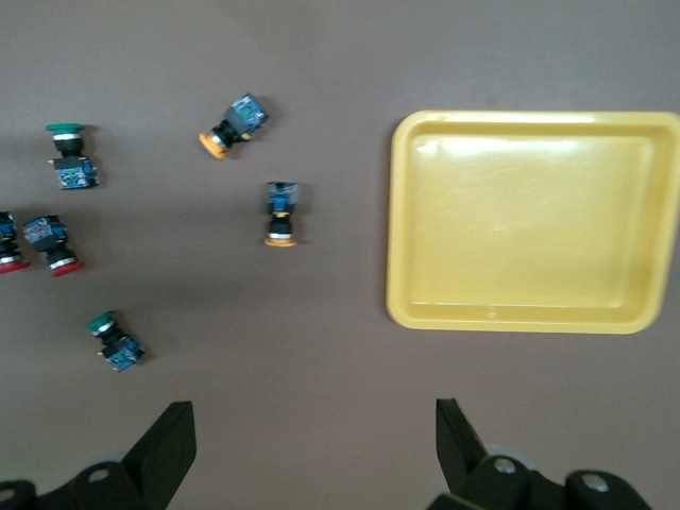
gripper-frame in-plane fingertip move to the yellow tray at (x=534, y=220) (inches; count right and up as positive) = [10.0, 2.5]
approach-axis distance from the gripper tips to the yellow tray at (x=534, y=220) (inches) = 13.9
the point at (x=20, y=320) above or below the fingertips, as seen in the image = above
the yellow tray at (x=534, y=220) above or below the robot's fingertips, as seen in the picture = above
